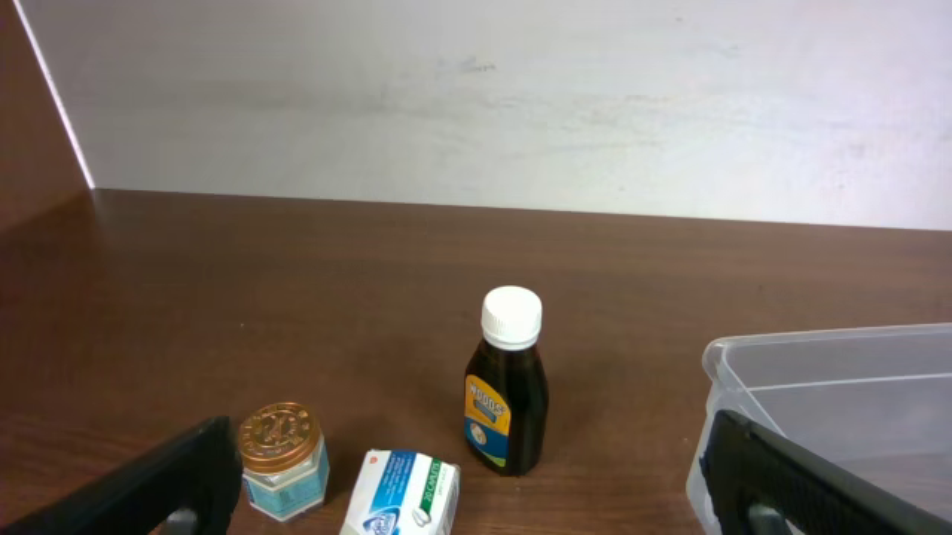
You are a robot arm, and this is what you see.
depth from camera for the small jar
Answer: From the viewpoint of this photo, the small jar is 23.7 cm away.
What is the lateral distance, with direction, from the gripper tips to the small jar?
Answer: Compared with the fingertips, the small jar sits off to the side by 9.5 cm to the left.
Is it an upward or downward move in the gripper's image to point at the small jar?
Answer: To point right at the small jar, the image-frame shift for the gripper is down.
